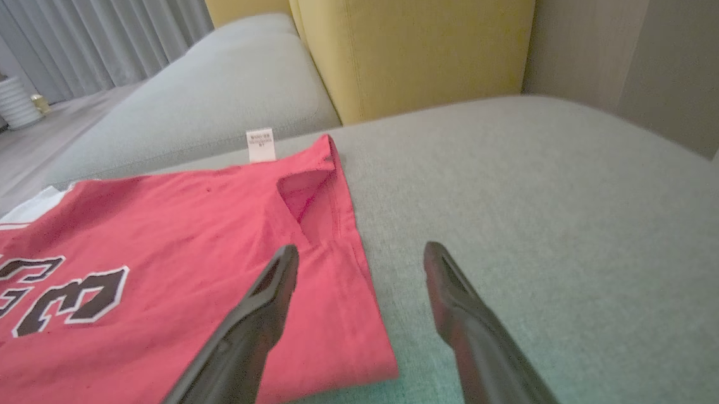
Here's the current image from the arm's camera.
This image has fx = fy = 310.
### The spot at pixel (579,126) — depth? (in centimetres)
around 31.1 centimetres

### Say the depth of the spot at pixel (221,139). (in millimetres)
around 541 millimetres

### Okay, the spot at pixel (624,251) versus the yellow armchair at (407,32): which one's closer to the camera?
the spot at pixel (624,251)

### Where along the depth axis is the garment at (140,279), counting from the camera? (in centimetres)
around 19.0 centimetres

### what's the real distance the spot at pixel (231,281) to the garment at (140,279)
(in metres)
around 0.074 metres

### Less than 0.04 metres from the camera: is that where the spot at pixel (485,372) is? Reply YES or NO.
NO

